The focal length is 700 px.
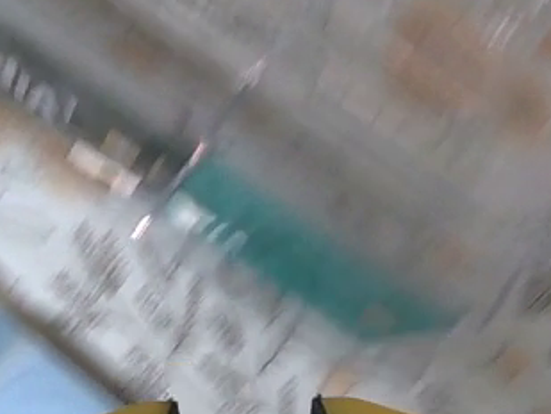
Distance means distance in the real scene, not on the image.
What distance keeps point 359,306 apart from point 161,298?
66mm

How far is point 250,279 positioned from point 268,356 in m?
0.027

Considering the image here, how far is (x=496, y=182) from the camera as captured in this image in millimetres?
278

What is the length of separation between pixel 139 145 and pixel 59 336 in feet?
0.233

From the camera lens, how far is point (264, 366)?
0.244 metres

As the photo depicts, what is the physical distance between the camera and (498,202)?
278 millimetres

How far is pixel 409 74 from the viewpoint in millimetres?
271

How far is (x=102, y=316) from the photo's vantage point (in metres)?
0.229

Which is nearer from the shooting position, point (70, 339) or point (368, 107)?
point (70, 339)

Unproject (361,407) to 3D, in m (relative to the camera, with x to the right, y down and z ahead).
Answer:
(0.011, 0.025, 0.088)

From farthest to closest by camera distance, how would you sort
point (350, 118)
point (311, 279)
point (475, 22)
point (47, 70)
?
point (475, 22) → point (350, 118) → point (311, 279) → point (47, 70)

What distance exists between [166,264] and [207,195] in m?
0.041

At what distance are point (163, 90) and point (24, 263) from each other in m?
0.081

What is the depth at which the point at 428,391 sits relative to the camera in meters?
0.261

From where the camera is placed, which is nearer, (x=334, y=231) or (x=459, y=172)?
(x=334, y=231)

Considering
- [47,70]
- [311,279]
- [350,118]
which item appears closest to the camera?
[47,70]

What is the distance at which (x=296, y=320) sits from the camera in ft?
0.815

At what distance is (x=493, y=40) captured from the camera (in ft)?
0.933

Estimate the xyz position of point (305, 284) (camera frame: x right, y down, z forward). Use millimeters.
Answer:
(10, 25, 231)

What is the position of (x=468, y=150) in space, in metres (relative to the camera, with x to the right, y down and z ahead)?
(0.075, -0.022, 0.276)

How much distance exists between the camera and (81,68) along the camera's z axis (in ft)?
0.587

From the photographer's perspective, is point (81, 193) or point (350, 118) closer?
point (81, 193)

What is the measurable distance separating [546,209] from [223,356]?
5.60 inches
